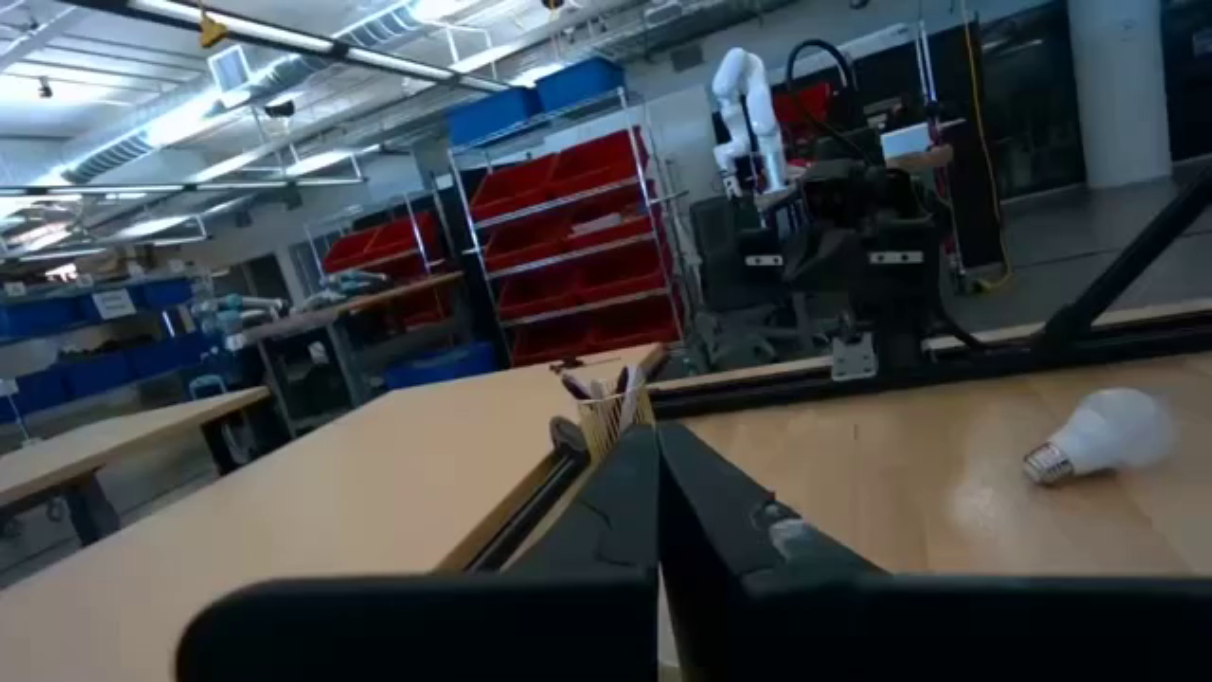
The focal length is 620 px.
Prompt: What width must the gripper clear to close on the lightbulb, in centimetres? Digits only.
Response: 5.3

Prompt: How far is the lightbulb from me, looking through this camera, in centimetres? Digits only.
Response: 42.7

